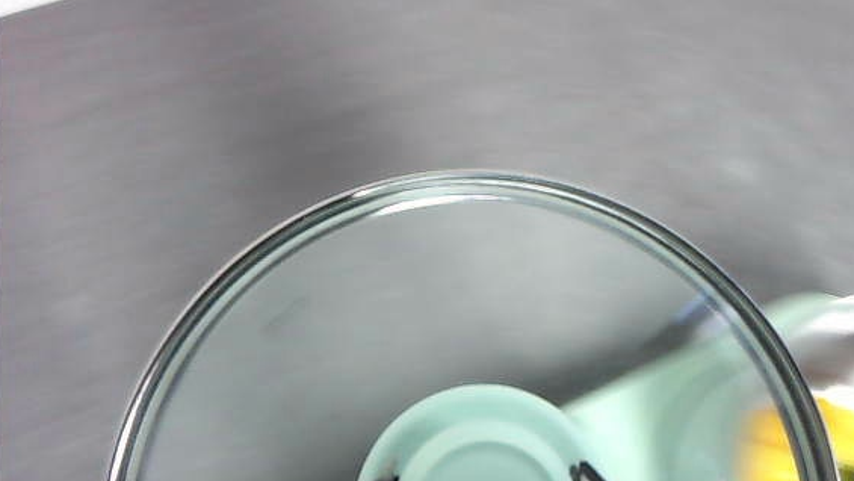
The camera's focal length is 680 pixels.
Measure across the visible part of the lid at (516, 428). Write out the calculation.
Actual span ~ 15.4 cm
Edge pixels: (123, 428), (821, 428)
Span in pixels = 821 - 123 = 698 px
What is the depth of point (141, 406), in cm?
14.9
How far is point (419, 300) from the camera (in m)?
0.390
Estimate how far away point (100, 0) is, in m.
0.437
